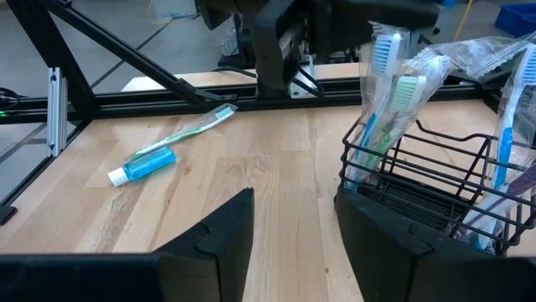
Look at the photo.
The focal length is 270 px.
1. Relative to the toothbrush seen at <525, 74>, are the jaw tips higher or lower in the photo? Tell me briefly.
The jaw tips are lower in the photo.
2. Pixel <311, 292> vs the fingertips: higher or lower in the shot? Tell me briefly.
Pixel <311, 292> is lower in the shot.
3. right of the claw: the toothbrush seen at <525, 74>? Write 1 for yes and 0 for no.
1
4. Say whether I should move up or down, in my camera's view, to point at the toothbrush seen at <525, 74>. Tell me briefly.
Head up to aim at the toothbrush seen at <525, 74>.
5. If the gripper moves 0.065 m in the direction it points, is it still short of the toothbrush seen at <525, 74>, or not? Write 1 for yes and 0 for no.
1
